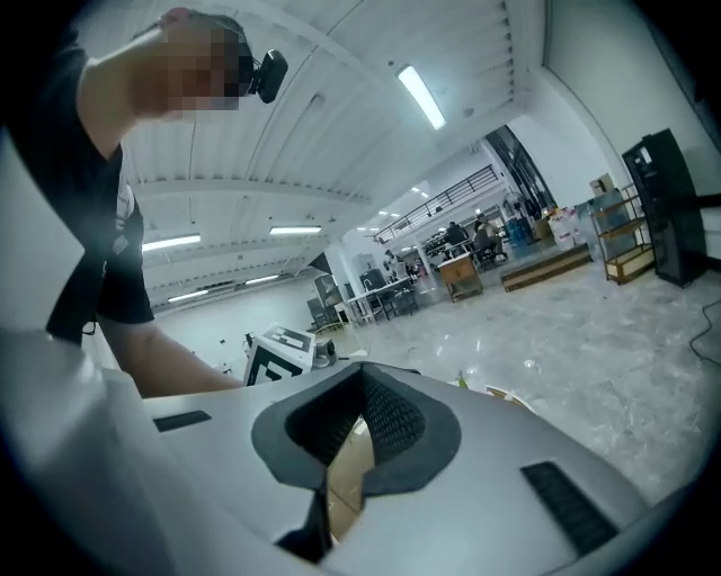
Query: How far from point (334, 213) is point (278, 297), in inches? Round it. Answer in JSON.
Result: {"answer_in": 128}
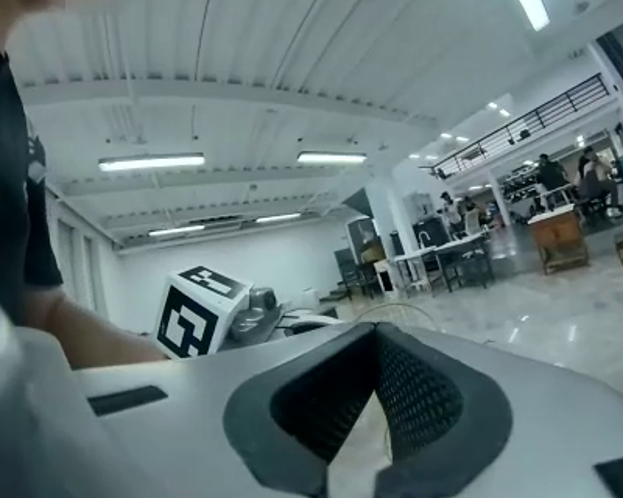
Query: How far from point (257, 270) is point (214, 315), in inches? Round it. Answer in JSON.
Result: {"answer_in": 224}
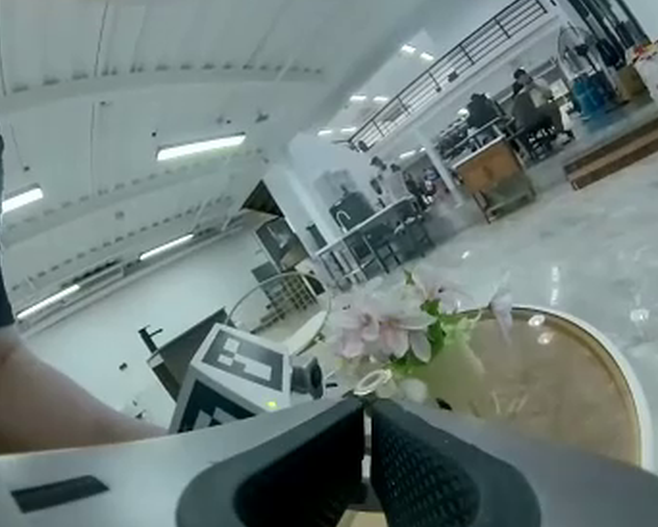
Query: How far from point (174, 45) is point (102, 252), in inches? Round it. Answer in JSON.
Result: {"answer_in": 157}
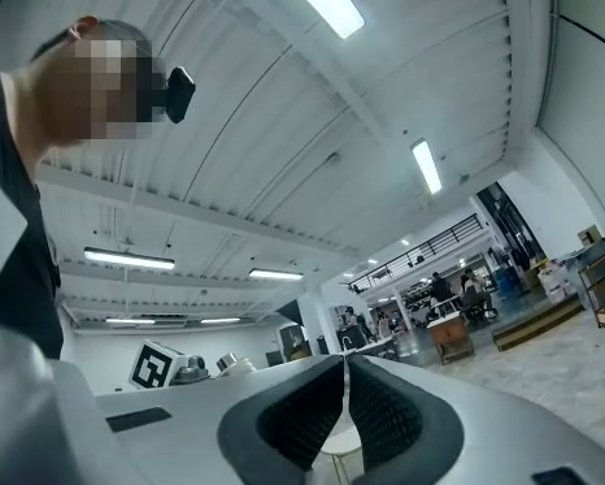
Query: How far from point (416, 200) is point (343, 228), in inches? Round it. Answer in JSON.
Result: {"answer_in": 58}
